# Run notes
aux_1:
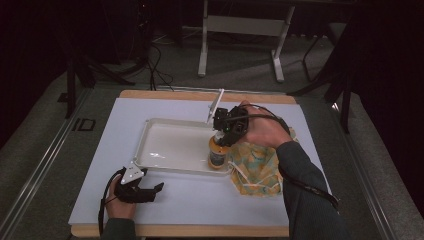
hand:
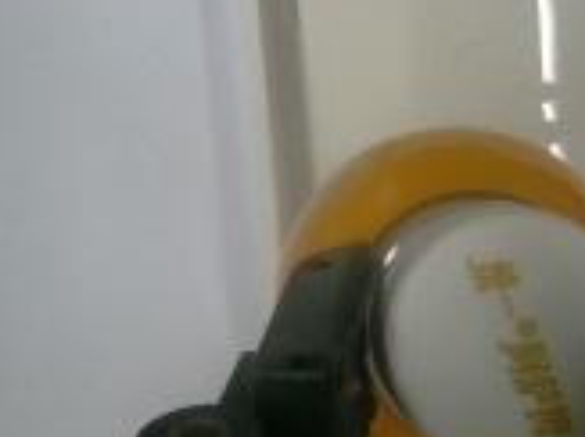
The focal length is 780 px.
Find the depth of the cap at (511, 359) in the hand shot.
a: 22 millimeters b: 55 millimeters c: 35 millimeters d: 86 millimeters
d: 86 millimeters
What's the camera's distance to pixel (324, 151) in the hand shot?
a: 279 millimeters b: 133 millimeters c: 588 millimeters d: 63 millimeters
a: 279 millimeters
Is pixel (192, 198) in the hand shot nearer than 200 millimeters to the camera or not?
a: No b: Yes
a: No
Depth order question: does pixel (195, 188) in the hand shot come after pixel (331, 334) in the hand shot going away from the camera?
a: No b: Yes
b: Yes
